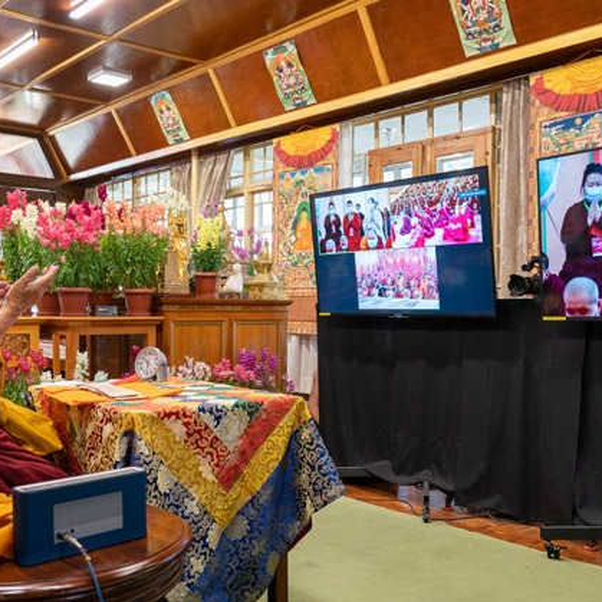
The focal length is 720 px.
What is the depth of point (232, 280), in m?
3.973
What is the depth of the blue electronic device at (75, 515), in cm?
114.5
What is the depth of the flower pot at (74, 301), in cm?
331.2
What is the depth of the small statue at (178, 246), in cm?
384.4
